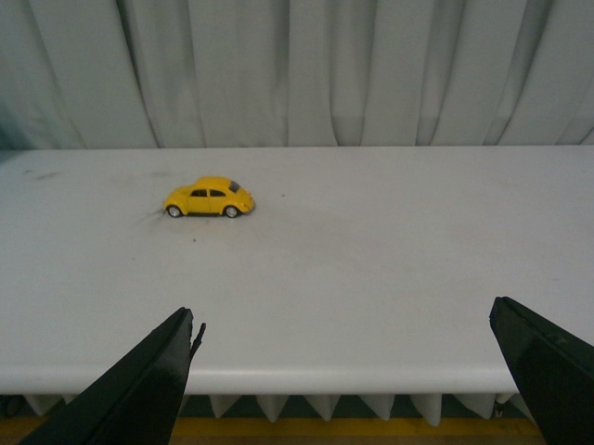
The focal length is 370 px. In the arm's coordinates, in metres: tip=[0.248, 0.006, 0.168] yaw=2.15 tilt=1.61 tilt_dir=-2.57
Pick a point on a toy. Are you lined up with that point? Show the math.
Toy: at (215, 195)
Where the gripper would land if lowered vertically: below the image
Offset right in the image ≈ -0.116 m
Offset up in the image ≈ 0.367 m
Image right, in the arm's axes = (cos(yaw), sin(yaw)) = (cos(2.15), sin(2.15)) = (-0.547, 0.837)
Image up, in the arm's axes = (-sin(yaw), cos(yaw)) = (-0.837, -0.547)
Move = offset right × image right + offset up × image up = -0.116 × (-0.547, 0.837) + 0.367 × (-0.837, -0.547) = (-0.244, -0.298) m
Goal = tip + move = (0.248, 0.006) + (-0.244, -0.298) = (0.004, -0.292) m
Length of the move = √((-0.244)² + (-0.298)²) = 0.385 m
Lined up (within 0.02 m)? 0.385 ≥ 0.02, so no
